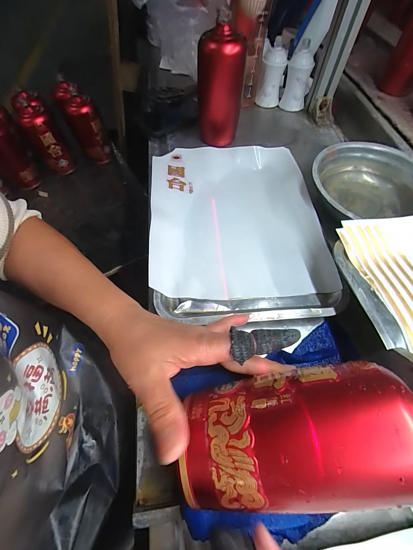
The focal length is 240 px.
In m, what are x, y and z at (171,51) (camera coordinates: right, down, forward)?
(-0.095, -0.605, 0.643)

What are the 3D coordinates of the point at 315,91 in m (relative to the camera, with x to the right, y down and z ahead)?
(0.247, -0.416, 0.536)

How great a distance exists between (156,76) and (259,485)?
993 mm

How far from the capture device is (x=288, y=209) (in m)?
0.389

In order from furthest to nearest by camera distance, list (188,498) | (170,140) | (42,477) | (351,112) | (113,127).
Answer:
(113,127) → (351,112) → (170,140) → (42,477) → (188,498)

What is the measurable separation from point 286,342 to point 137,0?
956 millimetres

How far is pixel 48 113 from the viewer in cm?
66.8

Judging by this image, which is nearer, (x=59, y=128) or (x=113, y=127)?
(x=59, y=128)

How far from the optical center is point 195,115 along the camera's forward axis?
1.681 feet

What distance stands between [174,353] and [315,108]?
2.100 feet

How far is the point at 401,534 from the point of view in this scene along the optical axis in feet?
0.646

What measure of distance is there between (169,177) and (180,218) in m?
0.098

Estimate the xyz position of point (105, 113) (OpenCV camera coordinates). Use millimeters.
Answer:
(-486, -782, 1146)

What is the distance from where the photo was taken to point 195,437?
17.2 cm

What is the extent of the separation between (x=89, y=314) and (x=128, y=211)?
1.553ft

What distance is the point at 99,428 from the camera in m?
0.261

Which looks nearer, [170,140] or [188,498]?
[188,498]

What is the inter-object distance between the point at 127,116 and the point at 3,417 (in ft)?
3.973

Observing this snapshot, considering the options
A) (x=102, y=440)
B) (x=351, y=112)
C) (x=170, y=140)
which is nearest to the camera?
(x=102, y=440)

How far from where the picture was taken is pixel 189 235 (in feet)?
1.221

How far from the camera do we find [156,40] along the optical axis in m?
0.740

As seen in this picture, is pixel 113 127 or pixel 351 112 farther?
pixel 113 127

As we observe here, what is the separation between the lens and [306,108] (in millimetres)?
568
